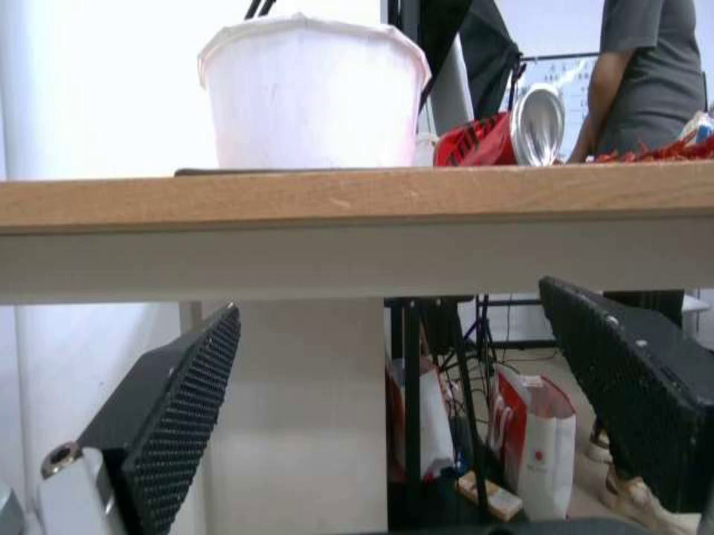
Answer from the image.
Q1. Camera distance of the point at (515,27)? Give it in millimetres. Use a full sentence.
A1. The point at (515,27) appears at a camera distance of 2580mm.

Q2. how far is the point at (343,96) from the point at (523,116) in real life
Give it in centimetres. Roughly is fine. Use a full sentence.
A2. The 3D distance between the point at (523,116) and the point at (343,96) comes to 13cm.

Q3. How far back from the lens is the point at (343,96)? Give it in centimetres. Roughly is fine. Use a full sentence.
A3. Seen from the camera, the point at (343,96) lies at a depth of 27cm.

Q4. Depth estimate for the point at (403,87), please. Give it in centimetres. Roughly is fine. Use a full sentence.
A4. Looking through the camera, the point at (403,87) is about 30cm away.

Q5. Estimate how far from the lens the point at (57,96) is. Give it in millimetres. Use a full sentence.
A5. The point at (57,96) is at a depth of 857mm.

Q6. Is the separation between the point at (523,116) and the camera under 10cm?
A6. No

